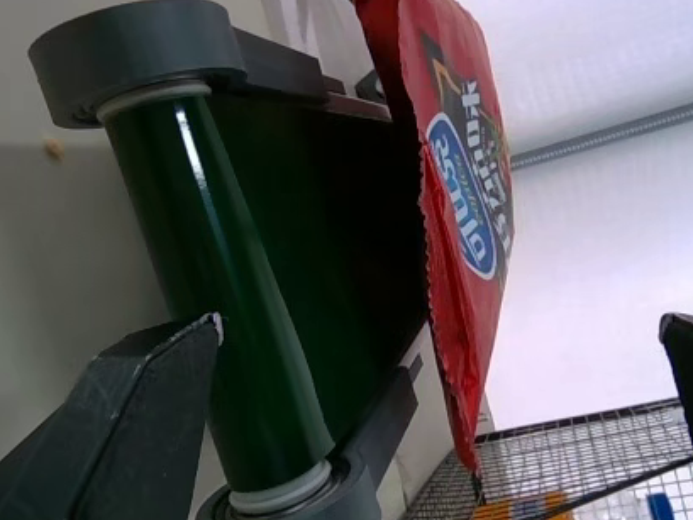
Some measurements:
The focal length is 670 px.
The photo places the spot at (219, 19) at a depth of 130 mm.
The photo places the spot at (185, 312) at a depth of 125 mm.
The photo places the spot at (319, 512) at a depth of 126 mm.
